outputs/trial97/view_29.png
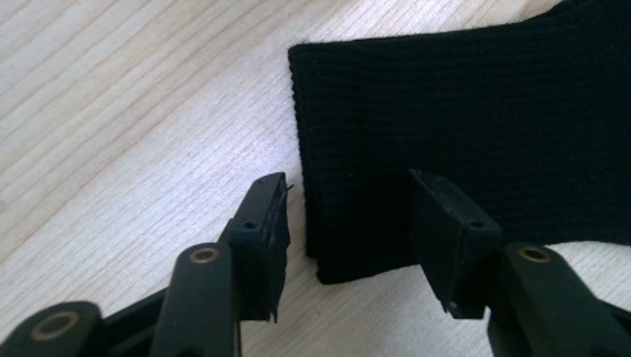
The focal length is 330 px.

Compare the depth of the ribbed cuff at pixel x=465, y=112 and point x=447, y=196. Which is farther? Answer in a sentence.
Of the ribbed cuff at pixel x=465, y=112 and point x=447, y=196, the camera is farther from the ribbed cuff at pixel x=465, y=112.
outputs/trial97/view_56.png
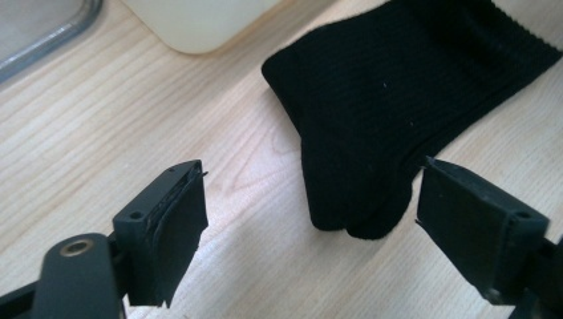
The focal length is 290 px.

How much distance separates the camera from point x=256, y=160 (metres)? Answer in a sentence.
The estimated depth of point x=256, y=160 from the camera is 0.151 m.
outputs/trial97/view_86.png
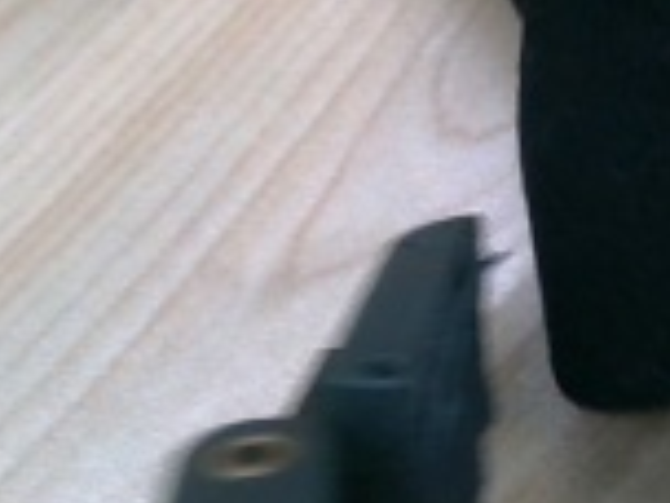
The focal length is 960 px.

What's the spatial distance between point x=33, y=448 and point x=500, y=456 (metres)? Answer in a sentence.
Measured in 3D, the distance from point x=33, y=448 to point x=500, y=456 is 0.058 m.
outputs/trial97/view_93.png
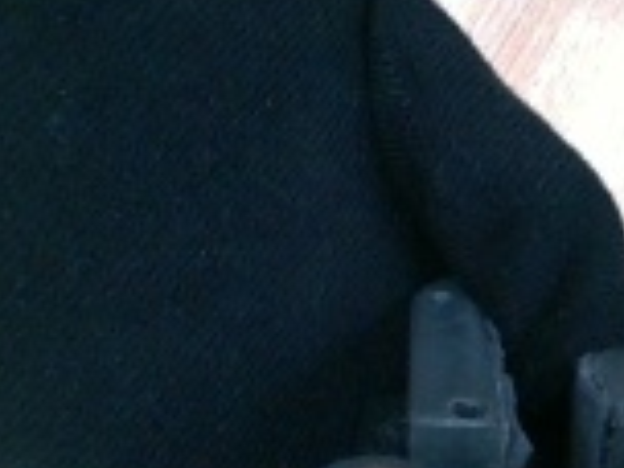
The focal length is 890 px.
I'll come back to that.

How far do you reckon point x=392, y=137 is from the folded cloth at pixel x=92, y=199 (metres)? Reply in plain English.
Straight-line distance, point x=392, y=137 to the folded cloth at pixel x=92, y=199: 0.029 m.
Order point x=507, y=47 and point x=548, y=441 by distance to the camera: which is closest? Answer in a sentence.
Between point x=507, y=47 and point x=548, y=441, the one that comes first in depth is point x=548, y=441.
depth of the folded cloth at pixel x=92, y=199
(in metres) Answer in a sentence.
In camera coordinates, the folded cloth at pixel x=92, y=199 has a depth of 0.087 m.
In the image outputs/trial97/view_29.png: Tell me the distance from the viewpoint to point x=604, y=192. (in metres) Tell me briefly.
Measured from the camera, point x=604, y=192 is 0.116 m away.
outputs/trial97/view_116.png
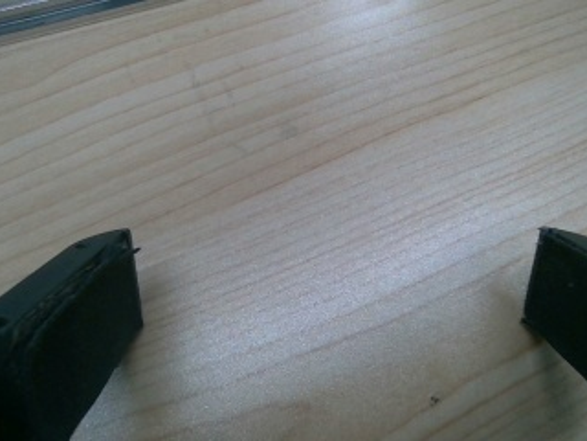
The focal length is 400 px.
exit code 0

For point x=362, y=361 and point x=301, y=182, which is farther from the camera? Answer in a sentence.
Of point x=362, y=361 and point x=301, y=182, the one with the larger depth is point x=301, y=182.
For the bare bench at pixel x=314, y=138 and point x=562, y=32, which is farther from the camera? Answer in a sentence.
From the camera's viewpoint, the farther of the bare bench at pixel x=314, y=138 and point x=562, y=32 is point x=562, y=32.
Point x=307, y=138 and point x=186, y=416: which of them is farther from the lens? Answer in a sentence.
Looking at point x=307, y=138 and point x=186, y=416, the one further back is point x=307, y=138.
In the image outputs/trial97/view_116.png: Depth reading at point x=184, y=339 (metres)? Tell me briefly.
The depth of point x=184, y=339 is 0.094 m.
